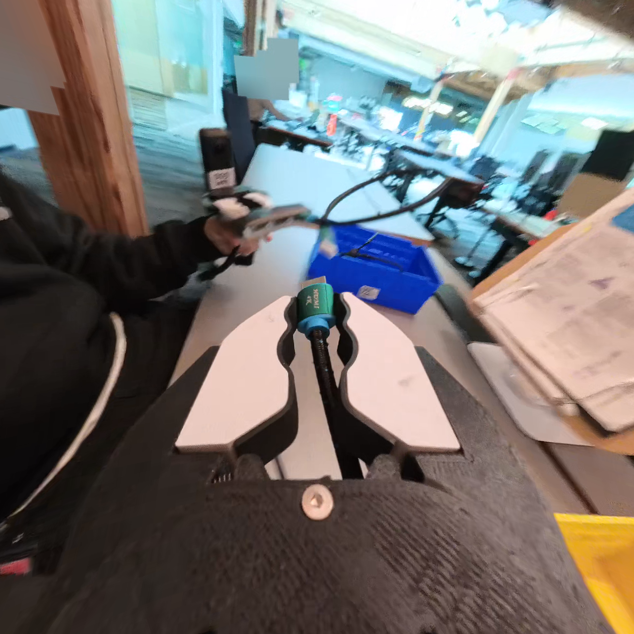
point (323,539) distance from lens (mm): 45
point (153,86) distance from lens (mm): 4236
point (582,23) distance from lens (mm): 3984
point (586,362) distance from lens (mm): 379
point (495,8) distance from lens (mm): 3890
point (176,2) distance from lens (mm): 3953
